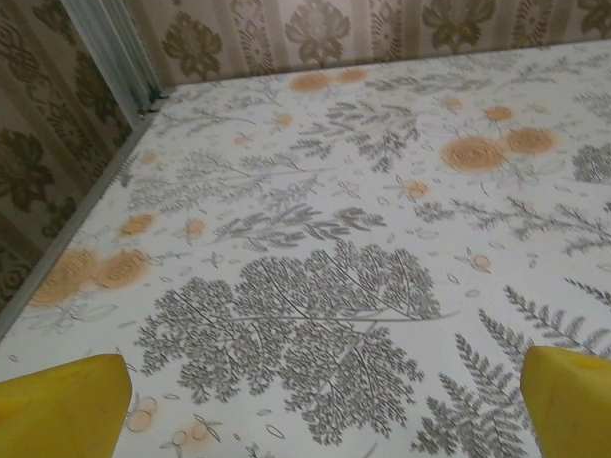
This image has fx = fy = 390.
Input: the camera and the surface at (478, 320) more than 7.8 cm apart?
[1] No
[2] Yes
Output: 2
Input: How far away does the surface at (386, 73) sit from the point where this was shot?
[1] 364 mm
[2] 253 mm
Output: 1
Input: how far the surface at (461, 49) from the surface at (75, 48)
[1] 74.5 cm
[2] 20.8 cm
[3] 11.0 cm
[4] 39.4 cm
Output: 4
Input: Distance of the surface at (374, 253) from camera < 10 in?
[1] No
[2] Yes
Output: 2
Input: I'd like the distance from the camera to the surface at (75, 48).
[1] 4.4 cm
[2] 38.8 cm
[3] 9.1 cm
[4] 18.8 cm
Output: 2
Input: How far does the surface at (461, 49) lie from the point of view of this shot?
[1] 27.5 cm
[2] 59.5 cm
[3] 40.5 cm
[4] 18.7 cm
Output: 3
